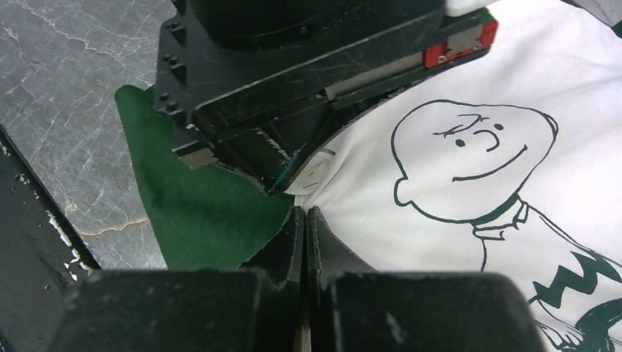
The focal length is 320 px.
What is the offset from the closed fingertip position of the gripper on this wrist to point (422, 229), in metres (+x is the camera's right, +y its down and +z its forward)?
(0.066, 0.013, 0.032)

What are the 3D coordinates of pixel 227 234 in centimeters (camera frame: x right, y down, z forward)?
(-4.9, 3.4, 19.0)

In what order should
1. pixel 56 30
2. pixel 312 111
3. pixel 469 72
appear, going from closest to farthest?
pixel 312 111 → pixel 469 72 → pixel 56 30

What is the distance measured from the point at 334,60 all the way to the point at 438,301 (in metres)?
0.064

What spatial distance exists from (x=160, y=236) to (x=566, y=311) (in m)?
0.233

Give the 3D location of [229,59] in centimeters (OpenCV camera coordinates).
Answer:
(-2.2, -3.2, 8.7)

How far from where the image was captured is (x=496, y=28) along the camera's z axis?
3.27 inches

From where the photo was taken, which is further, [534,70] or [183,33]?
[534,70]

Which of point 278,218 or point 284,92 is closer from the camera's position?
point 284,92

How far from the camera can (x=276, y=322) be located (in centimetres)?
4.9

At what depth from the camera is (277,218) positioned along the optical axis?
0.194 metres

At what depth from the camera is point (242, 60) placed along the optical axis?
0.085m

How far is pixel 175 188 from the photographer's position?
19.7 centimetres

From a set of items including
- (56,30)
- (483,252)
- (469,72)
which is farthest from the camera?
(56,30)

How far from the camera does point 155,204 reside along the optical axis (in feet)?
0.637

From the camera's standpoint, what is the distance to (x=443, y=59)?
0.292 feet

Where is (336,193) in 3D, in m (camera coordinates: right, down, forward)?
(0.016, 0.010, 0.186)

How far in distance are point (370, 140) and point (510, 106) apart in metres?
0.097

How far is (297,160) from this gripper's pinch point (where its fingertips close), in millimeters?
26

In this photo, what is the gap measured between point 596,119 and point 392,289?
0.241 meters

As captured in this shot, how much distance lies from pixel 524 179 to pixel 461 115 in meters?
0.053

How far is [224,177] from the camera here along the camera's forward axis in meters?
0.200

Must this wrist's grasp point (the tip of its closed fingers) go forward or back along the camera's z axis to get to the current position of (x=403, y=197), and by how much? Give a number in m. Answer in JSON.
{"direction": "forward", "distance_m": 0.036}

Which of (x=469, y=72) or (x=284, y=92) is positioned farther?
(x=469, y=72)

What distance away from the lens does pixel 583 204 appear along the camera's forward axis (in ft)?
0.599

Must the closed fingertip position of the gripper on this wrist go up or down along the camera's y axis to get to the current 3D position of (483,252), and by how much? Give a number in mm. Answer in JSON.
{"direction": "down", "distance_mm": 26}

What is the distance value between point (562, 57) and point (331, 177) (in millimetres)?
180
